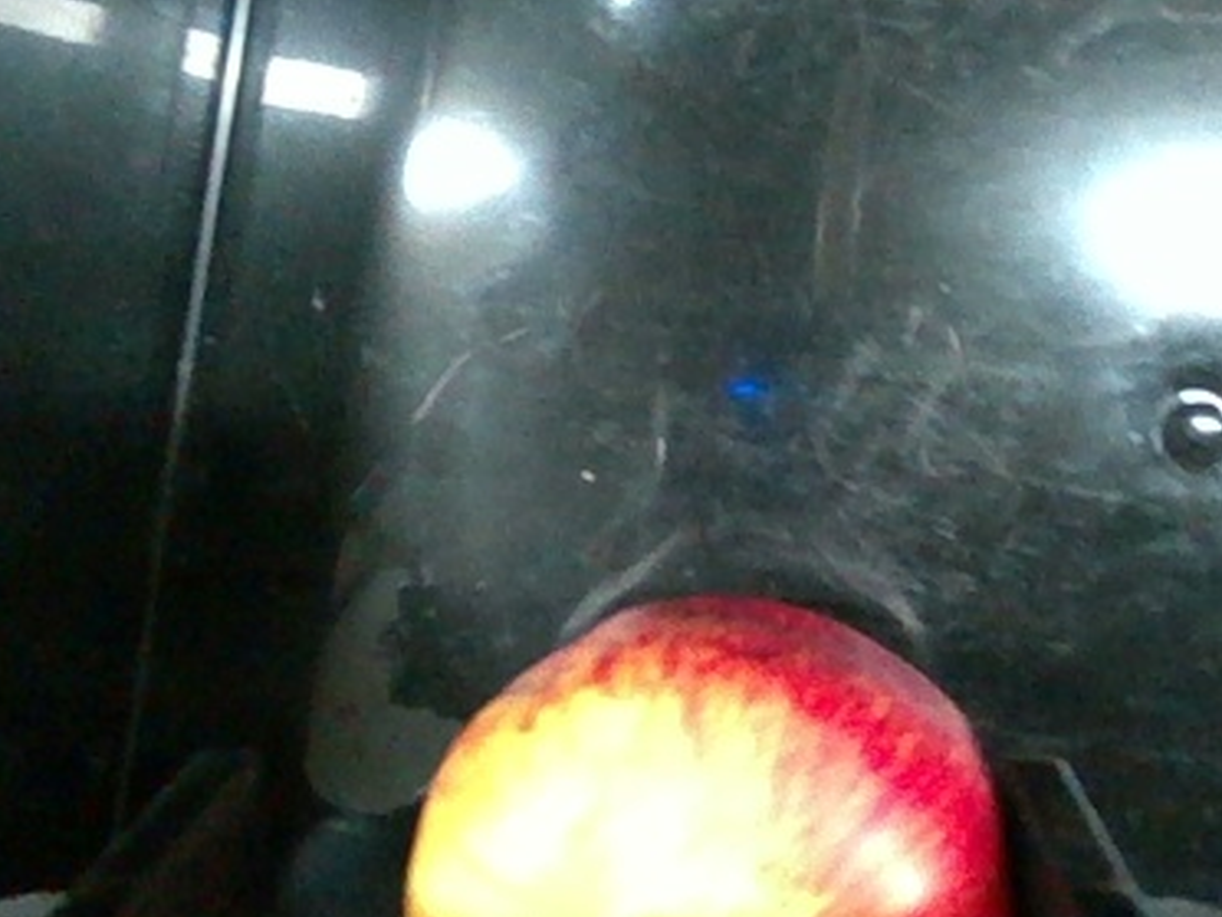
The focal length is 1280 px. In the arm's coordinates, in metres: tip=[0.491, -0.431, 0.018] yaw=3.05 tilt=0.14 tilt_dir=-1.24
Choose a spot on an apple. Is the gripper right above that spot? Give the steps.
Apple: at (707, 892)
Spot straight below the gripper: (633, 853)
Offset right in the picture: about 0.013 m
Offset up in the picture: about 0.012 m (as if seen from straight overhead; perspective puts the point's pixel below the landing spot)
Picture right, in the arm's axes = (cos(yaw), sin(yaw)) = (cos(3.05), sin(3.05)) = (-0.996, 0.091)
Picture up, in the arm's axes = (-sin(yaw), cos(yaw)) = (-0.091, -0.996)
Move = offset right * picture right + offset up * picture up = 0.013 * (-0.996, 0.091) + 0.012 * (-0.091, -0.996) = (-0.014, -0.011) m
Goal = tip + move = (0.491, -0.431) + (-0.014, -0.011) = (0.477, -0.442) m
Distance to move = sqrt((-0.014)^2 + (-0.011)^2) = 0.018 m
Lined up (within 0.02 m)? 0.018 < 0.02, so yes
